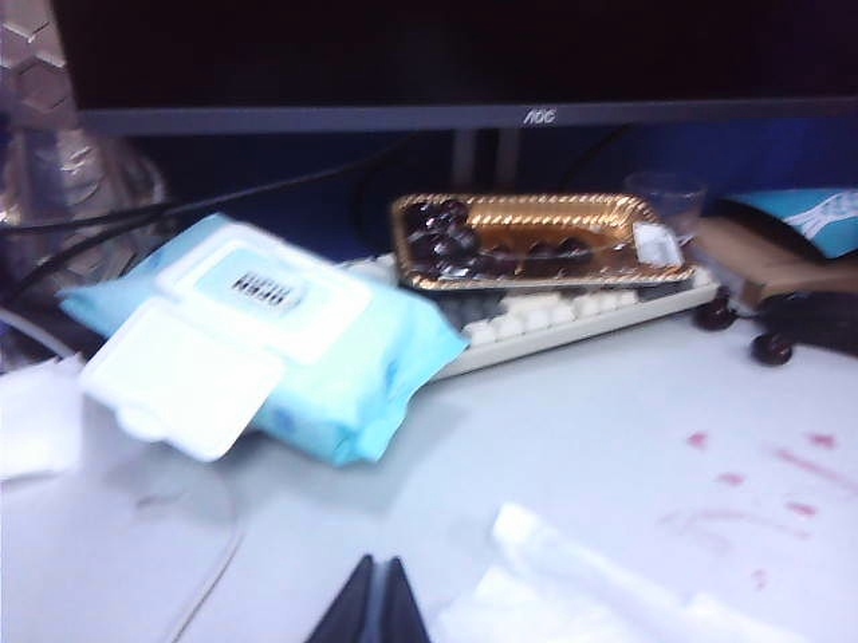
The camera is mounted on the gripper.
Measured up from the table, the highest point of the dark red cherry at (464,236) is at 8.1 centimetres.
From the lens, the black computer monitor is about 36.8 centimetres away.
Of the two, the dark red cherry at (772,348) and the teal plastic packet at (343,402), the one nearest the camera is the teal plastic packet.
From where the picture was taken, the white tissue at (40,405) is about 40.2 centimetres away.
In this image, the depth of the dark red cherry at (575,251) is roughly 49.5 centimetres.
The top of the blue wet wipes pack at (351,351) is 10.7 centimetres above the table.
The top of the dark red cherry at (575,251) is 7.2 centimetres above the table.
